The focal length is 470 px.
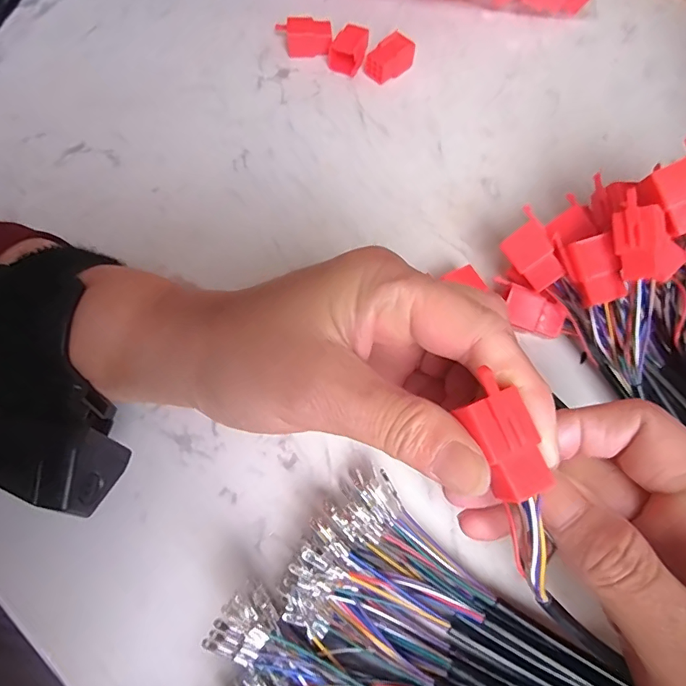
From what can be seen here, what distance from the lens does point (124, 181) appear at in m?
0.28

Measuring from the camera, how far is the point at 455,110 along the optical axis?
306mm

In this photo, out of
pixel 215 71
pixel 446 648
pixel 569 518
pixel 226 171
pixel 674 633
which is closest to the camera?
pixel 674 633

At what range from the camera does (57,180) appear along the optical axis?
10.99 inches

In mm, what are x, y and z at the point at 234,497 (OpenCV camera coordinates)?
(-49, 69, 210)

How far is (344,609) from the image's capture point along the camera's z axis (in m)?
0.19

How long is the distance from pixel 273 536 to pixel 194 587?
37 millimetres

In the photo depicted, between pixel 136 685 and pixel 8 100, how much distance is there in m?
0.34

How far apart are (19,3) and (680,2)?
494 millimetres

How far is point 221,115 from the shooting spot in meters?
0.30

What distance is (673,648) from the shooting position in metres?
0.11

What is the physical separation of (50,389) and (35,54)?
0.28 meters

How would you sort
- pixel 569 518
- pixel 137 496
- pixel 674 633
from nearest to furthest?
pixel 674 633, pixel 569 518, pixel 137 496

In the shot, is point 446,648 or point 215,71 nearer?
point 446,648

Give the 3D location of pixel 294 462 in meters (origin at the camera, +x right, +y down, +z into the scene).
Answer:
(-0.022, 0.055, 0.216)

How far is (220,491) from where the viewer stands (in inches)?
8.28

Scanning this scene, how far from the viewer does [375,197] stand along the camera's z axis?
0.906 feet

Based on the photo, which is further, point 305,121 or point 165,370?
point 305,121

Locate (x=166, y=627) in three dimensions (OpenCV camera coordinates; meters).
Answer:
(-0.071, 0.115, 0.188)

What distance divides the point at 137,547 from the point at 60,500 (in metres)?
0.05

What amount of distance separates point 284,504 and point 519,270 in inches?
6.14

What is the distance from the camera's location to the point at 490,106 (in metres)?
0.31
